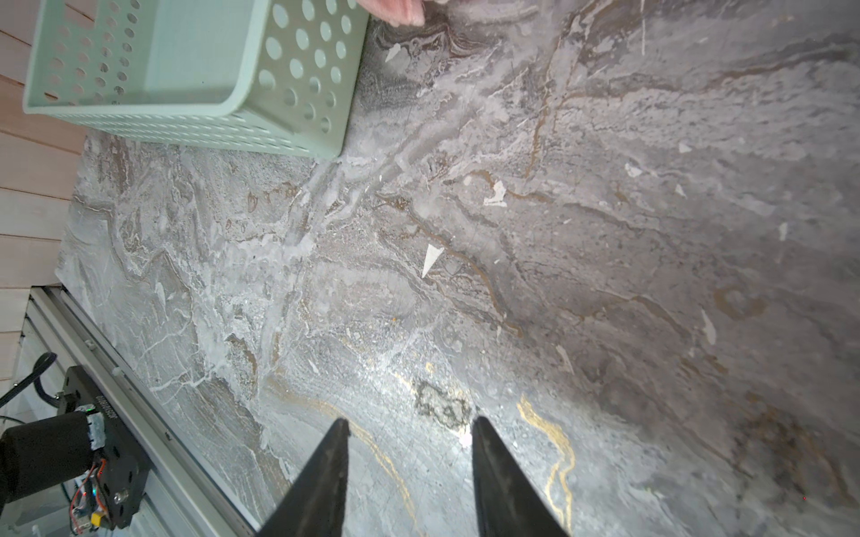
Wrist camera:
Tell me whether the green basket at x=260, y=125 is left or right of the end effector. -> left
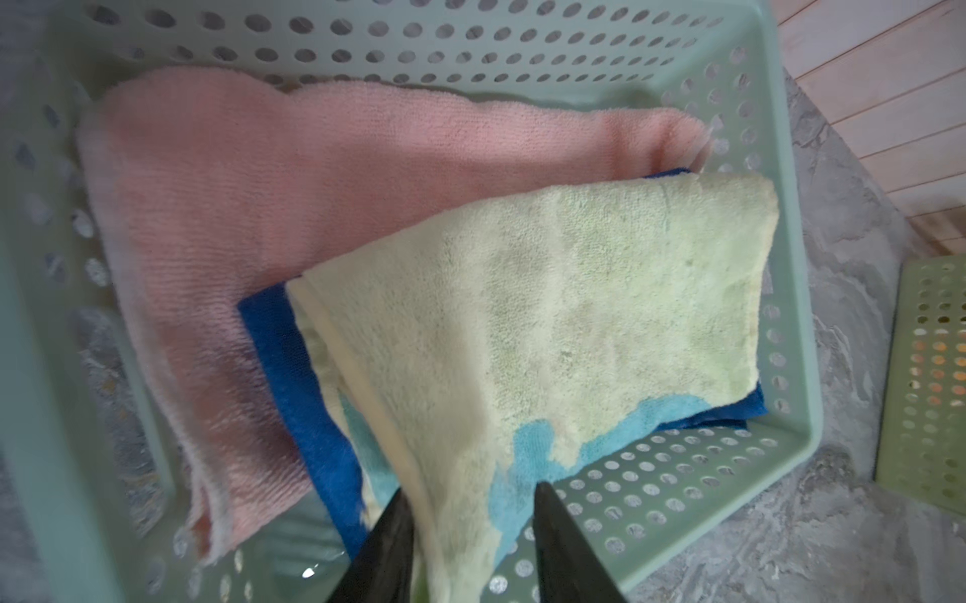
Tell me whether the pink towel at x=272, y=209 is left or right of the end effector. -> left
